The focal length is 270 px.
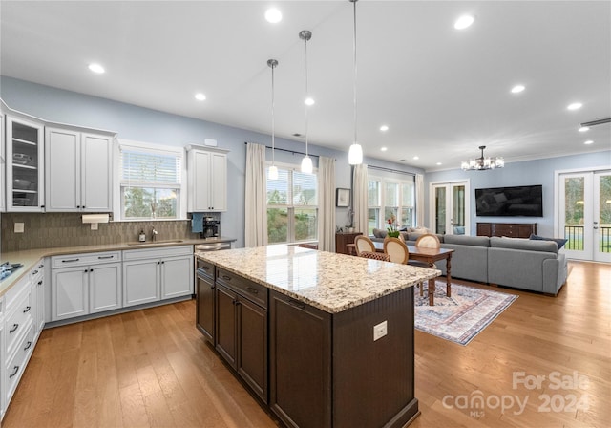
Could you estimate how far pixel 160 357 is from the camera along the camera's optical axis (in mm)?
2529

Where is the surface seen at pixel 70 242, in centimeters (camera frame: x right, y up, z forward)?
(-308, -37, 359)

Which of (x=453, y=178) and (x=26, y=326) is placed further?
(x=453, y=178)

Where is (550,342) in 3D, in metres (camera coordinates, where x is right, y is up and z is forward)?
(2.45, -1.28, 2.75)

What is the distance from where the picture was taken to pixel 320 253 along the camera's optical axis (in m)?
2.87

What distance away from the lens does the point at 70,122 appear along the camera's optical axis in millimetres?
3543

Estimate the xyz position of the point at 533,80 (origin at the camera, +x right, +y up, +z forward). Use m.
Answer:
(2.70, 1.58, 3.25)

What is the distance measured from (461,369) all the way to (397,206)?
6782mm

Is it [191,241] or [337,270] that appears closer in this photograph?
[337,270]

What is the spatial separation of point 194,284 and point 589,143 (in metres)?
8.66

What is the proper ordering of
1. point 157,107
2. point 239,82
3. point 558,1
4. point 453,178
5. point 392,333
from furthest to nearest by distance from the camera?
point 453,178 > point 157,107 > point 239,82 > point 558,1 > point 392,333

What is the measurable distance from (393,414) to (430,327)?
1.68m

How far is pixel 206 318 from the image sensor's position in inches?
106

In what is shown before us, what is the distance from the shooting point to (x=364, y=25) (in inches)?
90.9

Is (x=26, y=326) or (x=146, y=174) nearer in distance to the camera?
(x=26, y=326)

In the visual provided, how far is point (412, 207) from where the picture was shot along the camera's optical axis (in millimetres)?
9312

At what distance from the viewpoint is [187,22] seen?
89.4 inches

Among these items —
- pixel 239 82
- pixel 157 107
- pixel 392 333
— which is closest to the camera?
pixel 392 333

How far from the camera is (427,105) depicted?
4.06 meters

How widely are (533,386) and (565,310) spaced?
220cm

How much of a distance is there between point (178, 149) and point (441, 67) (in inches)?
150

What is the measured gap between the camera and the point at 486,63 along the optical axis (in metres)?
2.88

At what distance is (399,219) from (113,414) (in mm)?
8146
